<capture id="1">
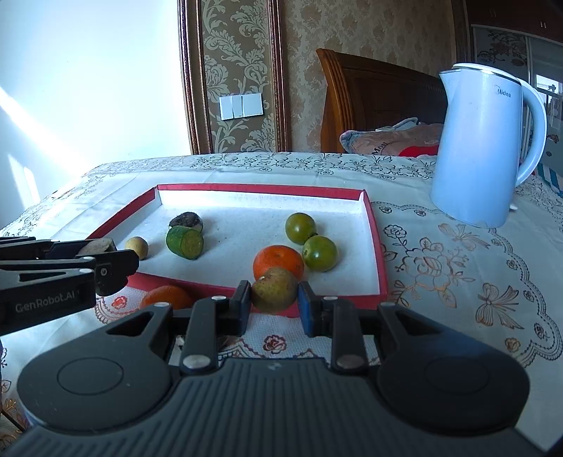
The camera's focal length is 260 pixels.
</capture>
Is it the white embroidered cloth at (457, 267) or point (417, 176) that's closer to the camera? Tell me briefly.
The white embroidered cloth at (457, 267) is closer.
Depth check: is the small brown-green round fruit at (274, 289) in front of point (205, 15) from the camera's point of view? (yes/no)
Yes
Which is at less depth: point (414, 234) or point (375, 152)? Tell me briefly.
Point (414, 234), by the look of it.
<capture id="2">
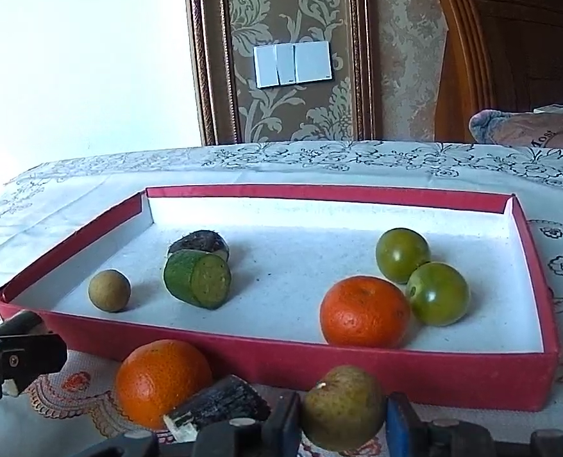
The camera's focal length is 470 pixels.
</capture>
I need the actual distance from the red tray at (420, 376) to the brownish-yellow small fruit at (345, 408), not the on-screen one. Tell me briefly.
It comes to 7.3 cm.
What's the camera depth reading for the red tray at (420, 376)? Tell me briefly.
That's 18.5 cm.
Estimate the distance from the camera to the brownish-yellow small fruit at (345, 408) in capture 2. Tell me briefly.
Close to 12.5 cm.
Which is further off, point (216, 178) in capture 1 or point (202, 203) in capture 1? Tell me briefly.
The farther one is point (216, 178) in capture 1.
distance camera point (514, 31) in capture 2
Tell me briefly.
Around 115.3 cm.
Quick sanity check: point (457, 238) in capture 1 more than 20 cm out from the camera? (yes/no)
Yes
